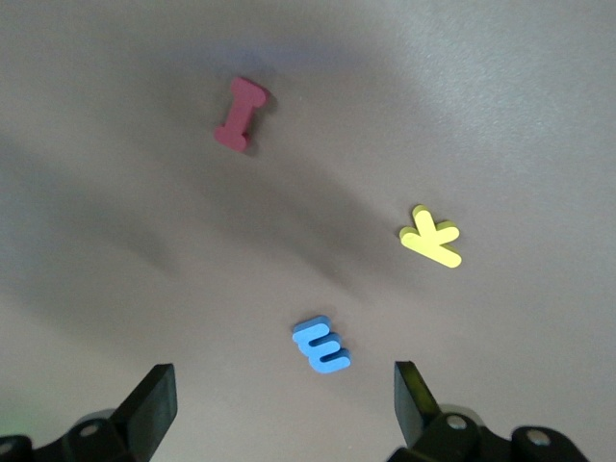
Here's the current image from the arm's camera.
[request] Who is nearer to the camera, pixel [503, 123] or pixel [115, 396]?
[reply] Pixel [503, 123]
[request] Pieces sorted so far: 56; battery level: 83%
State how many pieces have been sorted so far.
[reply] 56 pieces
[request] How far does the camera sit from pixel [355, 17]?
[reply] 6 inches
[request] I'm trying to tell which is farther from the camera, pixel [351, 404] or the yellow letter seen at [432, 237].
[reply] Pixel [351, 404]
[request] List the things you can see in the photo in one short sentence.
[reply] Three toy letters lie on a plain surface, with two gripper fingers at the bottom edge.
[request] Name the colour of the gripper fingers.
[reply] Black
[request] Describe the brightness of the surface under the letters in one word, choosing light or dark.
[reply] Light
